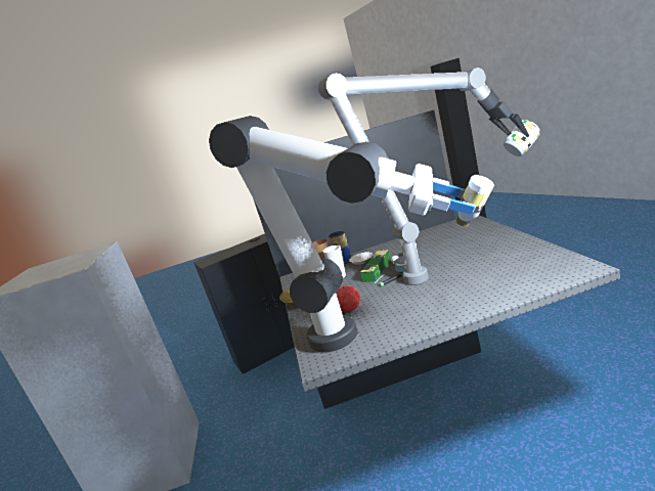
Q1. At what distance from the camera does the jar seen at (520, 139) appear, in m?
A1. 1.42

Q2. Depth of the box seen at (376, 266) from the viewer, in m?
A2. 1.52

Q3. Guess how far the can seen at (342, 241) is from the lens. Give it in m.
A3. 1.71

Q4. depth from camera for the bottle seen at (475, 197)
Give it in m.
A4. 0.90

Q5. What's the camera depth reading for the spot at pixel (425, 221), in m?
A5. 2.10

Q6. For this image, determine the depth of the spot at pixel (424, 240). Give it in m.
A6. 1.73

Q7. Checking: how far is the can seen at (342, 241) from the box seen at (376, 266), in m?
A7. 0.24

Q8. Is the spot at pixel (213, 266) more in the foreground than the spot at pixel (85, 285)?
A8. No.

